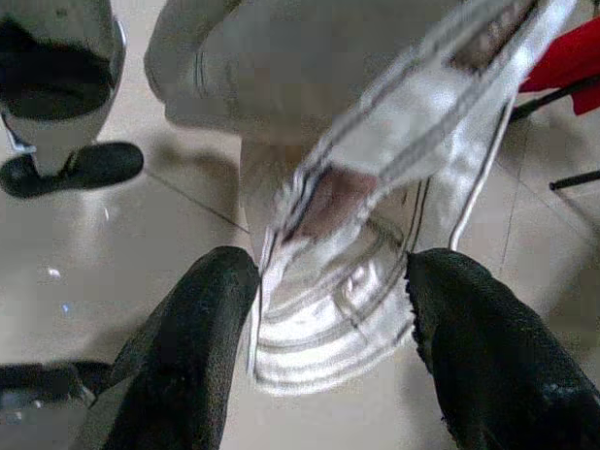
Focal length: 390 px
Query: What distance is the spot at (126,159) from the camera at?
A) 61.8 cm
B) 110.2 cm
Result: A
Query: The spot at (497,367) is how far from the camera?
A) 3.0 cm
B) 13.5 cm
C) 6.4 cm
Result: C
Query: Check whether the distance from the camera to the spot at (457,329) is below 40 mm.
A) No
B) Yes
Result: A
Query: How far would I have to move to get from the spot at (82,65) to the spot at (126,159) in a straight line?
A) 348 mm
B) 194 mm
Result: A
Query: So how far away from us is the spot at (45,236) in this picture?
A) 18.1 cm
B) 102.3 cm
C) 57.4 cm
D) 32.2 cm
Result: C
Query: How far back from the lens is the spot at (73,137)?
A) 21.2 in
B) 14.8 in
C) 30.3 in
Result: B
